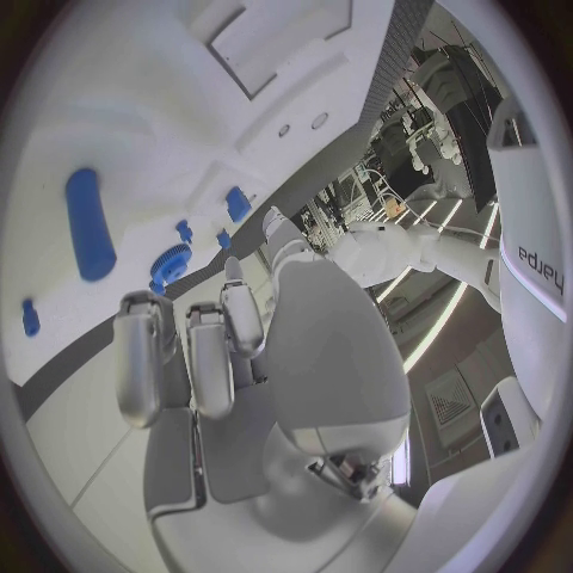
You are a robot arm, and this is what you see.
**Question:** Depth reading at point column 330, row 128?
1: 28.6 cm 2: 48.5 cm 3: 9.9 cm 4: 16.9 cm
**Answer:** 4

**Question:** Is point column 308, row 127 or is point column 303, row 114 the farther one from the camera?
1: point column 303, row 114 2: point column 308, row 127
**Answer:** 2

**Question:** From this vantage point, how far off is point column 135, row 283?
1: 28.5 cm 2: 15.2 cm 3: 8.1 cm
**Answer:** 2

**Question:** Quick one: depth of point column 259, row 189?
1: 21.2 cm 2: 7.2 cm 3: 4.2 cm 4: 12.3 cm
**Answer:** 1

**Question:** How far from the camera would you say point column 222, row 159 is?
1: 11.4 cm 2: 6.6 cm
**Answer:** 1

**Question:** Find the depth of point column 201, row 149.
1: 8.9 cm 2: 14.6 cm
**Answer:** 1

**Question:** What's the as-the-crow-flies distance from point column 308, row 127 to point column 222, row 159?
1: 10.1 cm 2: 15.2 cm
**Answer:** 1

